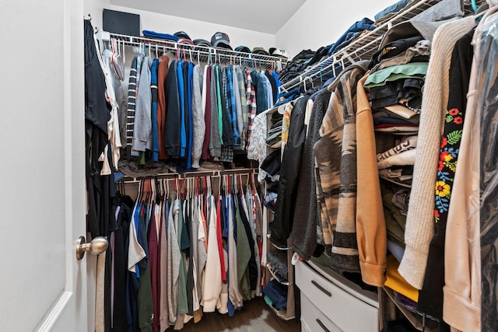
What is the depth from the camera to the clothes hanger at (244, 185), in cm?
190.0
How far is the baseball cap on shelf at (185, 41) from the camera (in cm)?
172.5
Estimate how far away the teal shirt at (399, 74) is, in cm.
56.4
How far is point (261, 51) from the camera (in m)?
1.98
